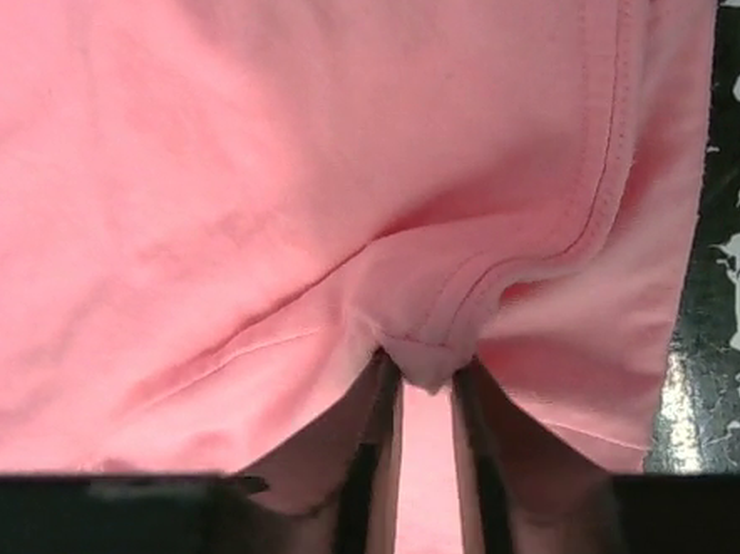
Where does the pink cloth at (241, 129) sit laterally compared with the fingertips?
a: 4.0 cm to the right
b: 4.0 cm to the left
b
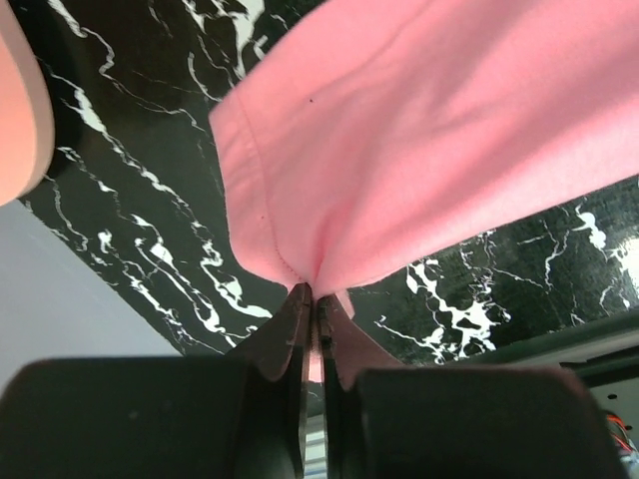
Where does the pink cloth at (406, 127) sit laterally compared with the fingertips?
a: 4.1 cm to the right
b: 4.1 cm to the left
a
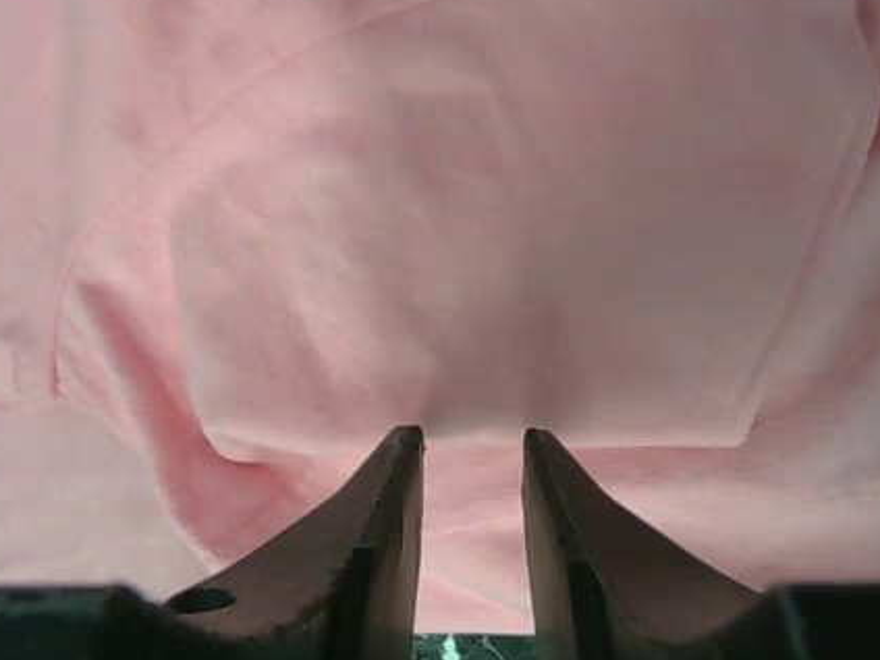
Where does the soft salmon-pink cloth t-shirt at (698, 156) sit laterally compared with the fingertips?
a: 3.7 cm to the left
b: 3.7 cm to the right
b
